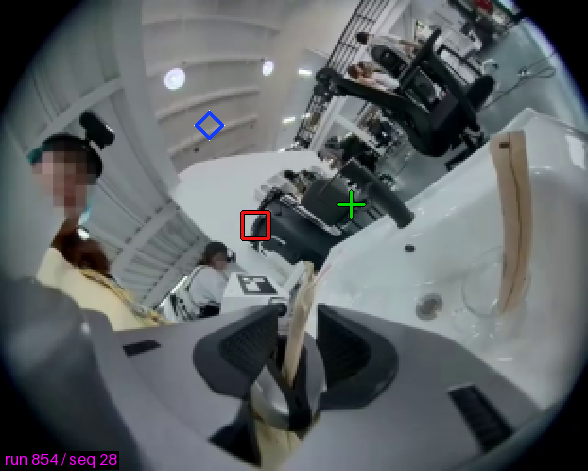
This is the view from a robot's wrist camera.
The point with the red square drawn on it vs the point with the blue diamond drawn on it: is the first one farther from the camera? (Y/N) N
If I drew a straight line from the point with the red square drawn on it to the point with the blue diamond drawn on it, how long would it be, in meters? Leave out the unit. 5.06
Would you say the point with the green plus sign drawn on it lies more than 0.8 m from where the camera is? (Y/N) Y
